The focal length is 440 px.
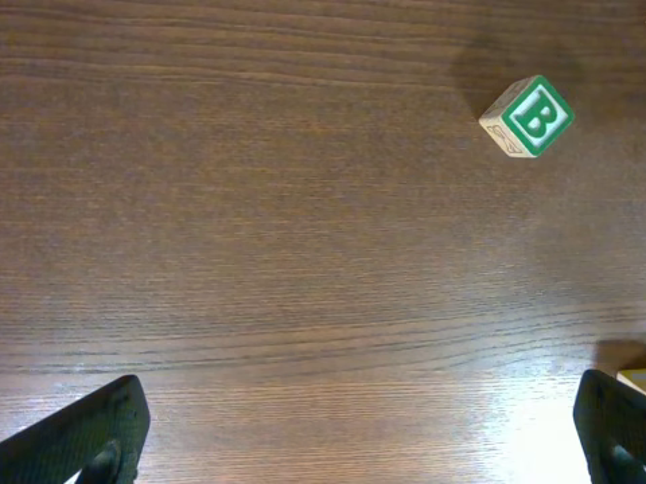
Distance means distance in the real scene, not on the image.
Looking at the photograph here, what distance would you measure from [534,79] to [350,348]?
18.2 centimetres

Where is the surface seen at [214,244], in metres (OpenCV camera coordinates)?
(-0.061, 0.001, 0.255)

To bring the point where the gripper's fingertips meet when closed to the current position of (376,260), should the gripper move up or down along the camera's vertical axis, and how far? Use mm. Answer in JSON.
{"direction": "up", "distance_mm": 23}

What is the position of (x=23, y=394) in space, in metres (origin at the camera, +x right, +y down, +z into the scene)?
(-0.175, 0.090, 0.272)

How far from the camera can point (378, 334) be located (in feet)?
0.88

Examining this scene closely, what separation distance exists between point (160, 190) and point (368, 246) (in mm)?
120

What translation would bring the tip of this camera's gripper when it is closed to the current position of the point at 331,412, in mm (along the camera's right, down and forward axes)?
(-2, 74, 183)

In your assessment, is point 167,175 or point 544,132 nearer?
point 544,132

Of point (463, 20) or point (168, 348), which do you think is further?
point (168, 348)

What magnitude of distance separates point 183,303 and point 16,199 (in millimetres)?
103

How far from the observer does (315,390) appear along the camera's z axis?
27.4 cm

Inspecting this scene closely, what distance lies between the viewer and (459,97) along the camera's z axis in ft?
0.79

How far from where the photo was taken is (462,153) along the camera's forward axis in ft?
0.81

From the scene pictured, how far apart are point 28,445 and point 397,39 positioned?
0.23m

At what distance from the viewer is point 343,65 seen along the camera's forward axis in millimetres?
236

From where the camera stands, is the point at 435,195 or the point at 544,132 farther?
the point at 435,195

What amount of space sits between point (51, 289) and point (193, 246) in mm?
83

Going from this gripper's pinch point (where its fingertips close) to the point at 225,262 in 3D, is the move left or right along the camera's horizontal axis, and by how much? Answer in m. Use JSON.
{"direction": "left", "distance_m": 0.063}

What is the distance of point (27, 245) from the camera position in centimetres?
25.5

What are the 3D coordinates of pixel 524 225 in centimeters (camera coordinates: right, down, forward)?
(12.2, -1.0, 25.5)

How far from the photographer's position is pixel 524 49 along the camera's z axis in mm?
234

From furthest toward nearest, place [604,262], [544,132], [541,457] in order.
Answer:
[541,457]
[604,262]
[544,132]

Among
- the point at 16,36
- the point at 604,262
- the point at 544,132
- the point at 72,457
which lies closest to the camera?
the point at 72,457

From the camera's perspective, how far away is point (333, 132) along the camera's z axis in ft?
0.80

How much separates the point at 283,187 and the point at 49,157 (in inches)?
4.88

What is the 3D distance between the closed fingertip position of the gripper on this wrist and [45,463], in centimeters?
5.6

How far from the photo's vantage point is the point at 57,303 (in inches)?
10.28
